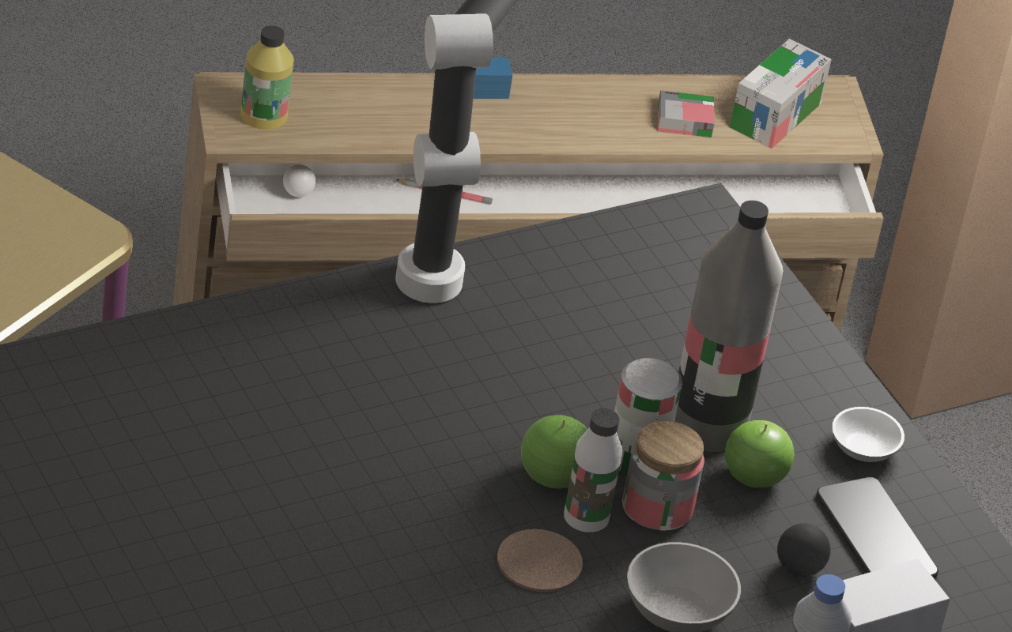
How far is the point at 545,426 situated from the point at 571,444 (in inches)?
1.39

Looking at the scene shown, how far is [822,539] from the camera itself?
4.101 metres

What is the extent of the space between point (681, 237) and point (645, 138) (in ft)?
2.050

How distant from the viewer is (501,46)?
603.1cm

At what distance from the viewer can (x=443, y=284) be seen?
4.372 metres

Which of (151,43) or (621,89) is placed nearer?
(621,89)

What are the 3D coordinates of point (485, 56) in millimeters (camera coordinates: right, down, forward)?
(-22, -282, 4203)

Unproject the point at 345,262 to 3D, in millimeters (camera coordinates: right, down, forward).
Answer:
(-214, -71, 5166)

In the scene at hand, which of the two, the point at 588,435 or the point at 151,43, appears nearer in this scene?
the point at 588,435

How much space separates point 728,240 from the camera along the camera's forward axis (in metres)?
4.111

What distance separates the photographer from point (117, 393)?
4213mm

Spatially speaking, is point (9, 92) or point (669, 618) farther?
point (9, 92)

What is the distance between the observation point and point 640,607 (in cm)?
401.1

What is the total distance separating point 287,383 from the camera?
4.259m

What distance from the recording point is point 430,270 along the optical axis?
437.7 cm

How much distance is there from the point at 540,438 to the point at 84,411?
1.622 ft

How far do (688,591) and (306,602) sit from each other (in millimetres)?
406

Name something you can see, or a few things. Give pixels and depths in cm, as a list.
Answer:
- bottle [594,473]: 408.4 cm
- ball [803,550]: 409.1 cm
